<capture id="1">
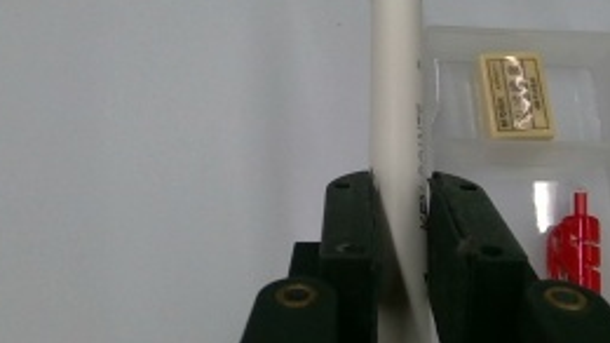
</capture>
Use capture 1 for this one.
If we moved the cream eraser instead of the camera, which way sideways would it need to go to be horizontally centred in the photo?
left
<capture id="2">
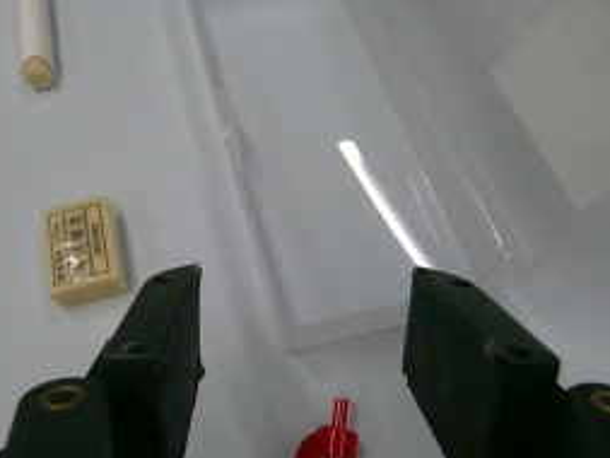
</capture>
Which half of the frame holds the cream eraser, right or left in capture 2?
left
